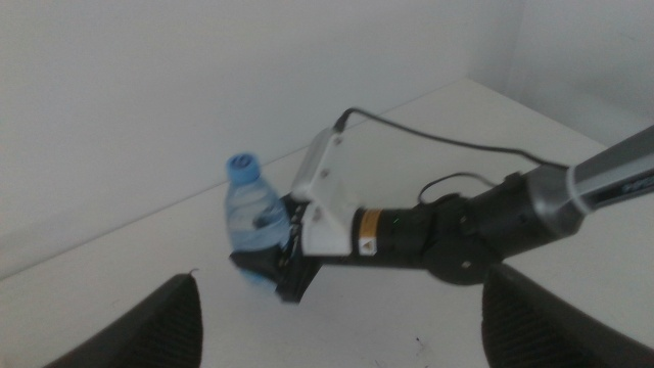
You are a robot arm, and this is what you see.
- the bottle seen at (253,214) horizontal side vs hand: Left.
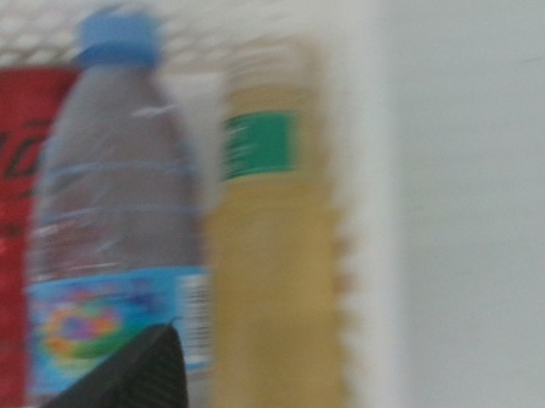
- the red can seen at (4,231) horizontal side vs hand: Left.
